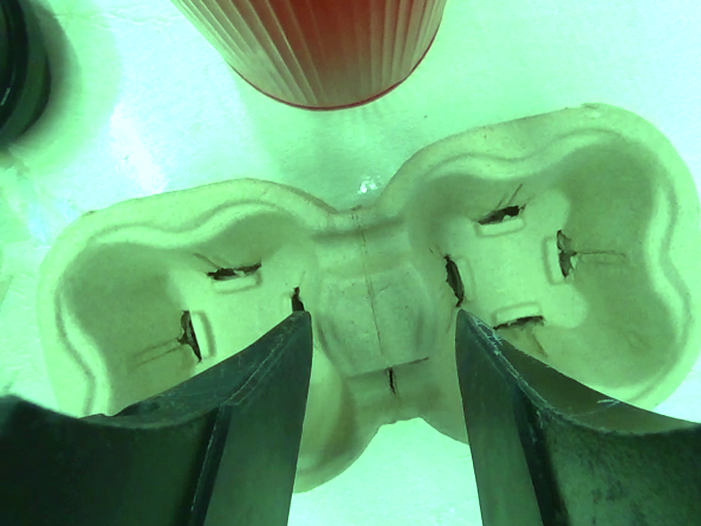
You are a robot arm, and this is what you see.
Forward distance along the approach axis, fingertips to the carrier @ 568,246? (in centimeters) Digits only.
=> 4.0
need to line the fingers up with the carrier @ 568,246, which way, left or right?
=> right
